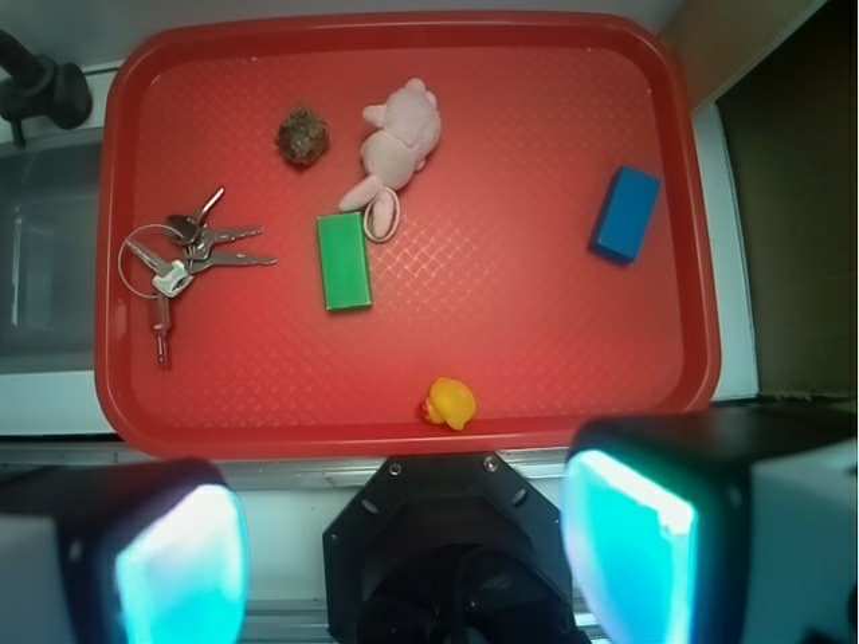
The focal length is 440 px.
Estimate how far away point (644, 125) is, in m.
0.315
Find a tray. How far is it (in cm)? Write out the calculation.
Location: (403, 423)
Opposite edges: (99, 246), (703, 222)
Apparent size = sqrt((703 - 99)^2 + (246 - 222)^2) = 604 px
Physical size ≈ 41.4 cm
Distance from the camera = focal length * physical size / apparent size = 440 * 41.4 / 604 = 30.2 cm
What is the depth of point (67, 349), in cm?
30.5
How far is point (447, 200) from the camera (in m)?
0.307
